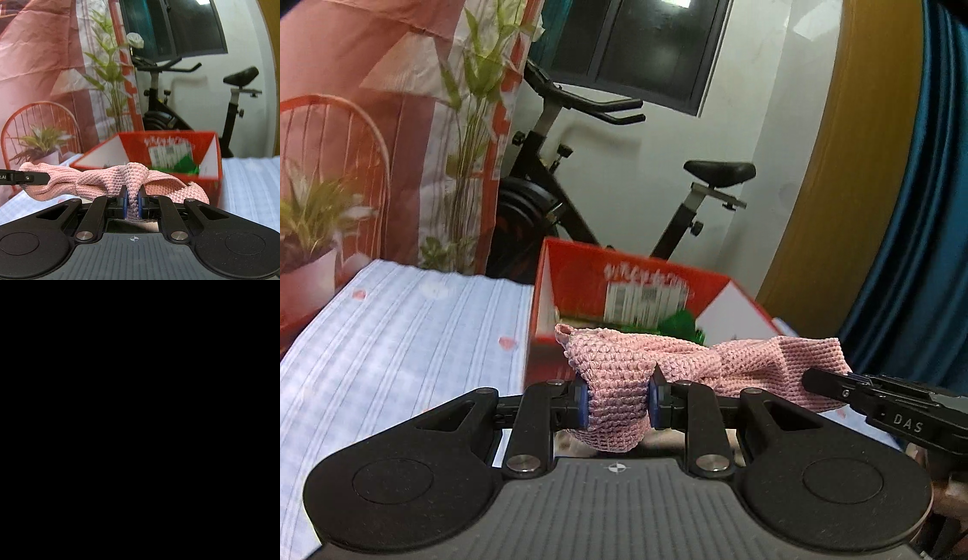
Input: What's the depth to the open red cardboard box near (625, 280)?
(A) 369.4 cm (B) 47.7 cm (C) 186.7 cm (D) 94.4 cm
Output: B
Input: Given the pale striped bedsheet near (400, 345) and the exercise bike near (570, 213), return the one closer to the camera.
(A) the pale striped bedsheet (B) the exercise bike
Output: A
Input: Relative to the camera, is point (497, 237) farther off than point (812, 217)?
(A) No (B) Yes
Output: B
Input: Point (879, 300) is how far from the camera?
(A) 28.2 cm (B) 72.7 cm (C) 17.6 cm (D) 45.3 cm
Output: B
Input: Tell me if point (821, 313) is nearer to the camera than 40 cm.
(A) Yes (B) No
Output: B
